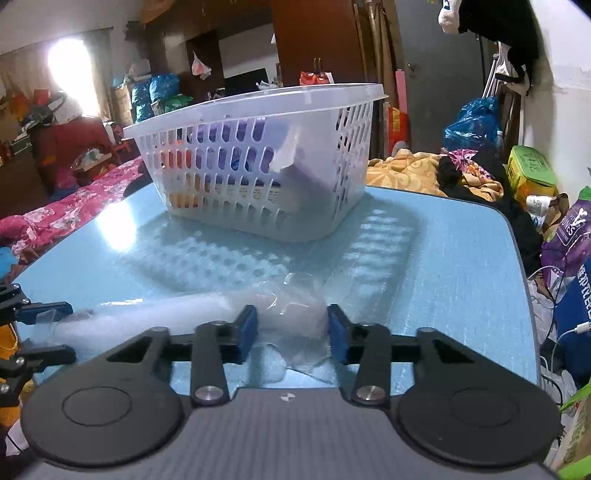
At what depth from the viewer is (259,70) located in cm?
244.6

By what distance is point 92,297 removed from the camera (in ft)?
0.710

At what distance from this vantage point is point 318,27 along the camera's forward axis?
5.763ft

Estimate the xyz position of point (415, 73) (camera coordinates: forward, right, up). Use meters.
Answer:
(1.877, 1.082, 1.540)

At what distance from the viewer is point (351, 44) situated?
1.752 metres

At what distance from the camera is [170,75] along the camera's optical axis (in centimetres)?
248.5

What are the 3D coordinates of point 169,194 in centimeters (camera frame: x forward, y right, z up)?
(30.8, -15.0, 6.7)

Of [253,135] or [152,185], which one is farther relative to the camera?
[152,185]

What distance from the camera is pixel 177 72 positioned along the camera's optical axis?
258.4 centimetres

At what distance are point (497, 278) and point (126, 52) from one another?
4.345 meters

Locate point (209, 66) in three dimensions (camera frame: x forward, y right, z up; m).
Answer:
(2.642, -0.984, 2.169)

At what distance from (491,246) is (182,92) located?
134.42 inches

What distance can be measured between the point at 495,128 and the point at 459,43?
4.261 feet

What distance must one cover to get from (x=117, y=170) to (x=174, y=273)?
2.190 meters

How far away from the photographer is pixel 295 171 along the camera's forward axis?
0.199 meters

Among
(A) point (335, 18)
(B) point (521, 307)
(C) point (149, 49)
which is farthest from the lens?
(C) point (149, 49)

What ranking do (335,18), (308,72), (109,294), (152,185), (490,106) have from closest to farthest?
(109,294) < (152,185) < (490,106) < (335,18) < (308,72)

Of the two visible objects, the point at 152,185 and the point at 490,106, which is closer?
the point at 152,185

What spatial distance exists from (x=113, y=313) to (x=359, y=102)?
0.244 m

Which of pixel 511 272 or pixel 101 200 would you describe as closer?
pixel 511 272

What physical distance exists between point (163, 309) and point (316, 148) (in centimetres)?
15.7

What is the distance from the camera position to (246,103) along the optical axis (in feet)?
0.535

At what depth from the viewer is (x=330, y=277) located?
0.669 feet
